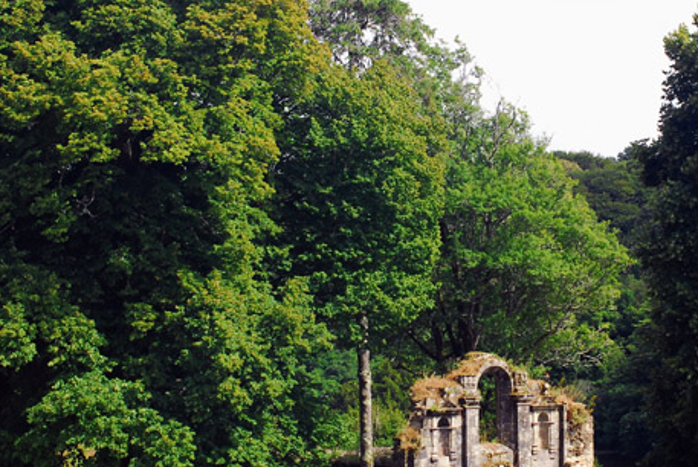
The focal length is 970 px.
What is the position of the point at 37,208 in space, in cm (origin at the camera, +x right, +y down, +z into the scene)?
(-702, -57, 2283)

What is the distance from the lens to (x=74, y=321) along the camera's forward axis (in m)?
22.9

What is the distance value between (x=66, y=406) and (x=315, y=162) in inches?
444

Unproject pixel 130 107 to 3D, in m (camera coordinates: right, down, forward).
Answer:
(-4.98, -2.90, 22.93)

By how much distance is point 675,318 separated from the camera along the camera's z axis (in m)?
21.5

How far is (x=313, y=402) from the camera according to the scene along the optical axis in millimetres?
27880

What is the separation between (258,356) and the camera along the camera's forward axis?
23.8 metres

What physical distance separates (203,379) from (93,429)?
2.71 metres

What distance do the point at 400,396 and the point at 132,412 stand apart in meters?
25.6

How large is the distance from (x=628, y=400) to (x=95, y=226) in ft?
144

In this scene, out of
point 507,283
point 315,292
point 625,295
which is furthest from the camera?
point 625,295

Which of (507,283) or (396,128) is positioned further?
(507,283)

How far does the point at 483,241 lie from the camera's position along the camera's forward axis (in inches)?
1567

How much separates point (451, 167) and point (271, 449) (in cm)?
1656

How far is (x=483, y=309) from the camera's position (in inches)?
1617

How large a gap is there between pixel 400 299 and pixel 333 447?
4.92 m

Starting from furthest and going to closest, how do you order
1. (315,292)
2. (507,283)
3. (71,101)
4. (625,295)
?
(625,295), (507,283), (315,292), (71,101)

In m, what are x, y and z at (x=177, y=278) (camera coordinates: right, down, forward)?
(-4.11, 1.09, 24.03)

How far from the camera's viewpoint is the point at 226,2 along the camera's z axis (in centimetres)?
2568

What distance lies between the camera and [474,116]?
41.7m

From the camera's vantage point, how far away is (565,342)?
4072 centimetres

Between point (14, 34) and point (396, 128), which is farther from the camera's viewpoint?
point (396, 128)

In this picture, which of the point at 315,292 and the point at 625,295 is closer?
the point at 315,292
